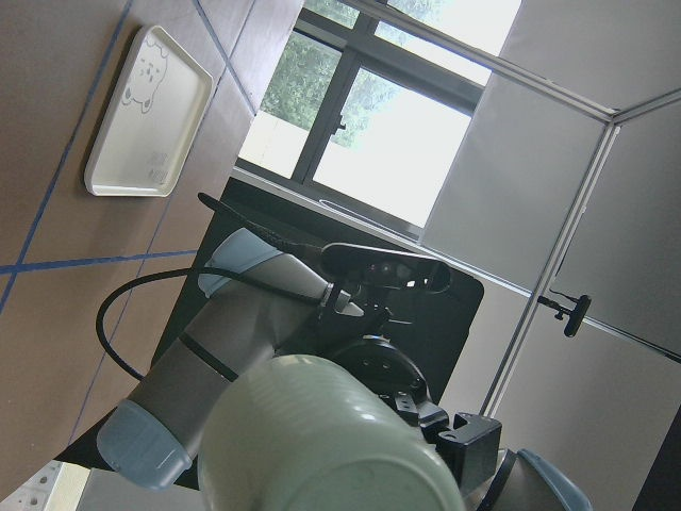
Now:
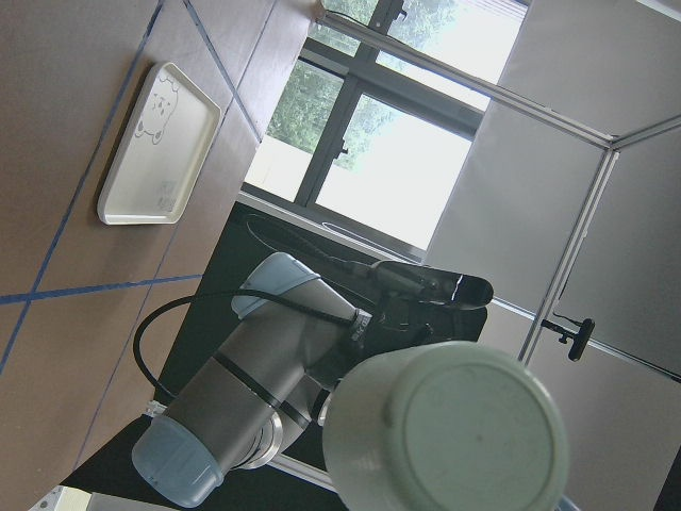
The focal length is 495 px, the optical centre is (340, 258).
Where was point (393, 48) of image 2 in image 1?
[393, 18]
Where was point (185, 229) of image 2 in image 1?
[178, 203]
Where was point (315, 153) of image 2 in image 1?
[312, 130]
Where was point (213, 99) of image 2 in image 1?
[204, 67]
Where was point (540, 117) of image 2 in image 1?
[540, 90]
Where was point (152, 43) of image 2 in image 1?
[138, 4]
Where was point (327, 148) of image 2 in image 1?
[324, 124]
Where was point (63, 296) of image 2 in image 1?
[51, 269]
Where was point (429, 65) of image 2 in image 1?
[430, 36]
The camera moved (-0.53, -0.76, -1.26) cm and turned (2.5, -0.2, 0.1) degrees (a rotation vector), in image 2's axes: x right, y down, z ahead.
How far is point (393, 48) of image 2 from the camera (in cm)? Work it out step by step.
Match in image 1: (393, 18)
Lens distortion: small
With the camera's turn undone = (393, 18) rotated by (-2.5, 0.2, -0.1) degrees = (393, 44)
Shift in y = 44 − 48 = -4 px, too small to triangulate
Depth ≈ 133.7 cm
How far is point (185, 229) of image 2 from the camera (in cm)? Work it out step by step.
Match in image 1: (178, 203)
Lens distortion: small
With the camera's turn undone = (178, 203) rotated by (-2.5, 0.2, -0.1) degrees = (180, 225)
Shift in x = 180 − 185 = -5 px, too small to triangulate
Depth ≈ 101.5 cm
